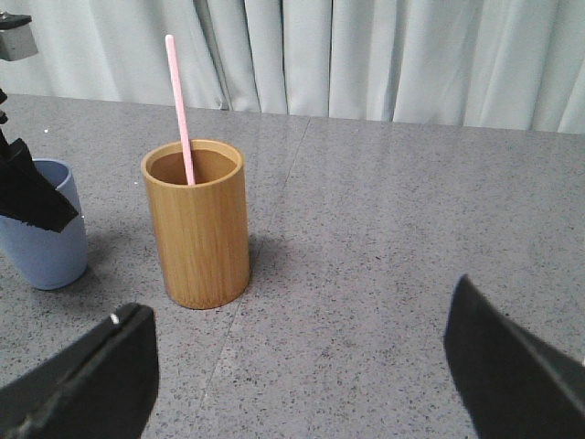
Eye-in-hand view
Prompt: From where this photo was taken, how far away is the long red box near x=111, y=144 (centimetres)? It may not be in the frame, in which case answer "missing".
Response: missing

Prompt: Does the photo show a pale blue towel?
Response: No

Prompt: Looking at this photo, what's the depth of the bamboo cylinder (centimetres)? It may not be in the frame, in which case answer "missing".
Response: 35.1 centimetres

